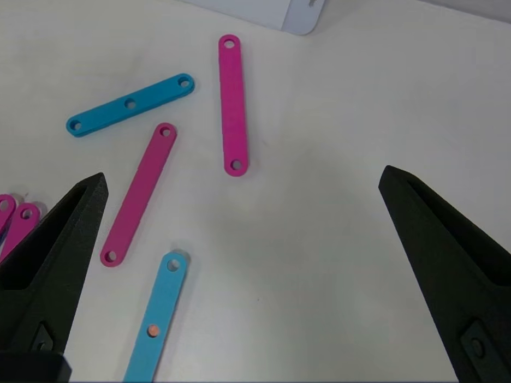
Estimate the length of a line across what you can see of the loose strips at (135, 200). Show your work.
True size ~ 12.8 cm
Edges: (107, 266), (169, 124)
Size in the image = sqrt((169 - 107)**2 + (266 - 124)**2) = 155 px
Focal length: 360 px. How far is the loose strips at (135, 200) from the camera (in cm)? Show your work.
Distance = focal length * true size / size in the image = 360 * 12.8 / 155 = 29.7 cm
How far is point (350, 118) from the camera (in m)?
0.309
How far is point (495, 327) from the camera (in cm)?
7.4
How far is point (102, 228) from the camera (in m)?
0.293
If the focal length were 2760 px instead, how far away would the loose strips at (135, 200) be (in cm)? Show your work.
Distance = focal length * true size / size in the image = 2760 * 12.8 / 155 = 227.9 cm
